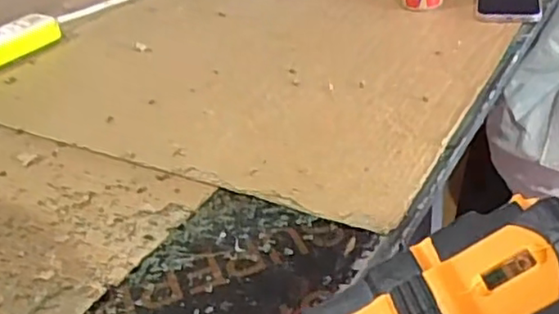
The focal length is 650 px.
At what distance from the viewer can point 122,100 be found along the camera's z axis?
0.774 meters

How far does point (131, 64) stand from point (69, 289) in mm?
420

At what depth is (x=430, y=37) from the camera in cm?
81.8

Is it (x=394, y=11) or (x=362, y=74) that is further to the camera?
(x=394, y=11)

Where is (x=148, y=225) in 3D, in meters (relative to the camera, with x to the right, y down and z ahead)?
(-0.114, 0.060, 0.578)

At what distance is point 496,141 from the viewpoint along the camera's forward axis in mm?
1062

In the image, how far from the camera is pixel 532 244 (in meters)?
0.182

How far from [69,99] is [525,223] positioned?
69.5cm

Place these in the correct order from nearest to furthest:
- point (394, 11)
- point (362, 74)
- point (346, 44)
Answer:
point (362, 74) → point (346, 44) → point (394, 11)

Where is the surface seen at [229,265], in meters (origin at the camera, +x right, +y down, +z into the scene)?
(-0.040, 0.087, 0.526)

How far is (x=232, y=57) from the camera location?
843mm

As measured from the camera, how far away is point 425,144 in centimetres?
62.1

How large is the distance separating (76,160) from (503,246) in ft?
1.845

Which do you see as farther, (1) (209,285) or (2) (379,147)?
(2) (379,147)

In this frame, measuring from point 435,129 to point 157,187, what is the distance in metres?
0.275

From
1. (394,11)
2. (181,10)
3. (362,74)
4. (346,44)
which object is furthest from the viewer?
(181,10)

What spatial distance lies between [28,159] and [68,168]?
0.179 feet

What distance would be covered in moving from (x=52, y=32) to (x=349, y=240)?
0.619 metres

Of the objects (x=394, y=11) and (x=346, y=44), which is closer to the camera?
(x=346, y=44)

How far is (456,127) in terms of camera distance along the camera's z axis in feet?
2.064

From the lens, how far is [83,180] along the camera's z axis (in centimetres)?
65.2

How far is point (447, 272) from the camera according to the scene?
0.191 m

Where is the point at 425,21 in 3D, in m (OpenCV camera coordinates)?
(0.194, -0.180, 0.860)
